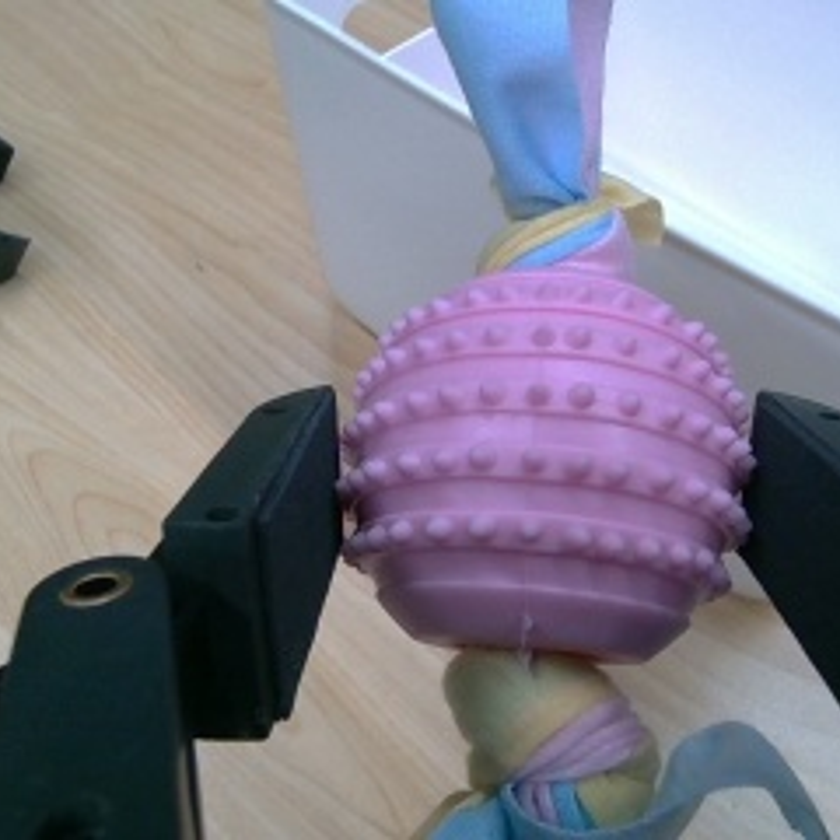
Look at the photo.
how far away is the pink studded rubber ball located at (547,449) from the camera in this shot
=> around 8.0cm
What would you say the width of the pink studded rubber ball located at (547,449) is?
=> around 5.0cm
